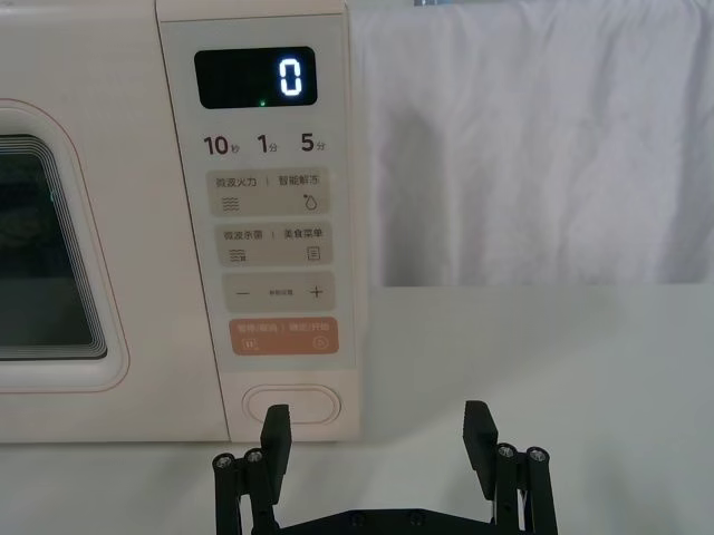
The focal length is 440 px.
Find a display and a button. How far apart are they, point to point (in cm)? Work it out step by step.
Display: pixel (249, 77), depth: about 19.0 cm
Button: pixel (314, 404), depth: about 25.7 cm
Gap across the image: about 16.4 cm
Depth gap = 25.7 - 19.0 = 6.7 cm
Distance = sqrt(gap across the image^2 + depth gap^2) = sqrt(16.4^2 + 6.7^2) = 17.7 cm
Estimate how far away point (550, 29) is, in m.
0.474
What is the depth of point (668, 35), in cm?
46.9
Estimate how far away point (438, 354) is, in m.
0.375
